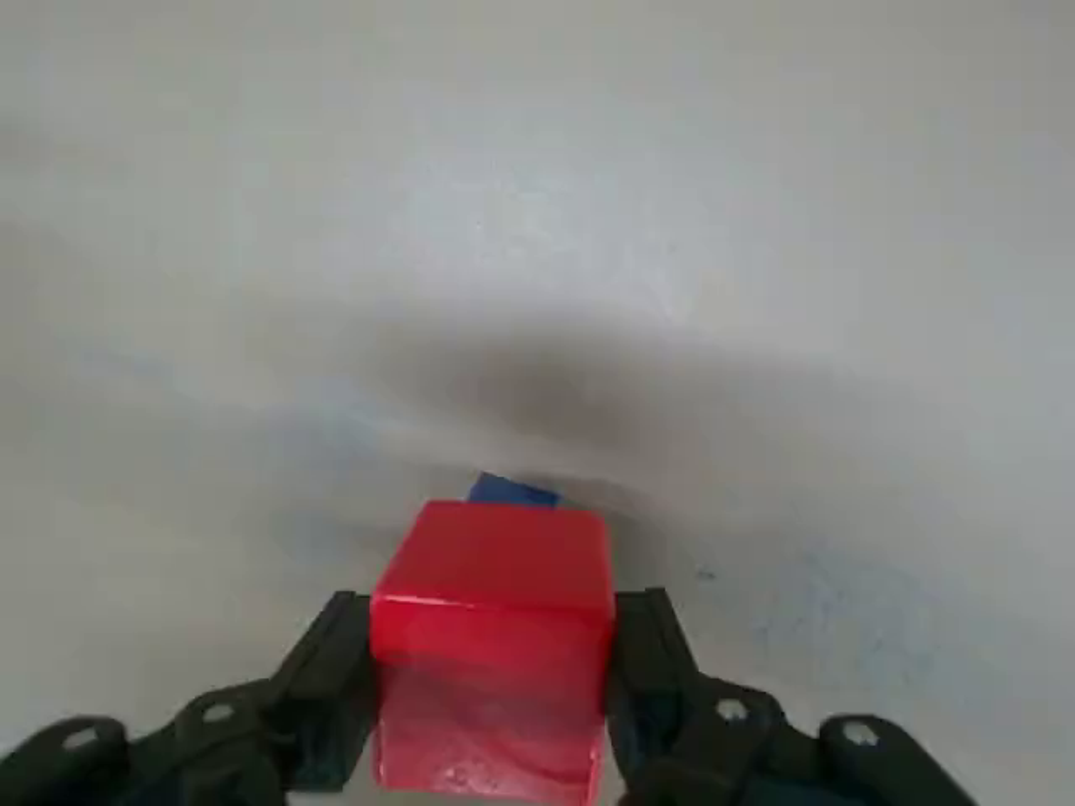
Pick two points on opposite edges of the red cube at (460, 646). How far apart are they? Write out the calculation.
Physical size ≈ 4.4 cm
Opposite edges: (371, 638), (607, 661)
Size in pixels = √((607 - 371)² + (661 - 638)²) = 237 px
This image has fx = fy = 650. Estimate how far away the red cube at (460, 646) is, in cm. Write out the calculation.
Distance from the camera = focal length × physical size / size in pixels = 650 × 4.4 / 237 = 12.1 cm
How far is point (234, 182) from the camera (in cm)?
23.3
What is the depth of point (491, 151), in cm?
22.8
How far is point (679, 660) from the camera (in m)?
0.112
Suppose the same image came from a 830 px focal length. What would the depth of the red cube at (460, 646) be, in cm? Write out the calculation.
Distance from the camera = focal length × physical size / size in pixels = 830 × 4.4 / 237 = 15.4 cm
